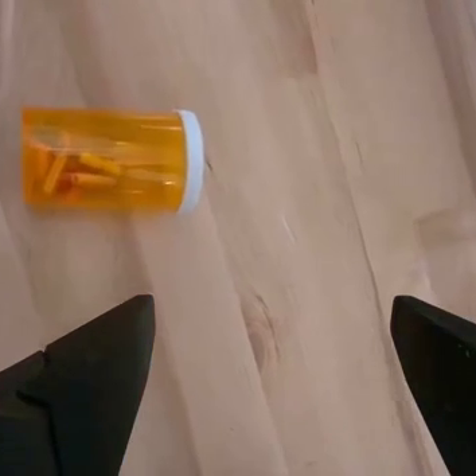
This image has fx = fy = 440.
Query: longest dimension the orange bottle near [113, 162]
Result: Approx. 7.1 centimetres
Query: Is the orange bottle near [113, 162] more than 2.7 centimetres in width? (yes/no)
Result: Yes
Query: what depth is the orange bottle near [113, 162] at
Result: Approx. 17.6 centimetres
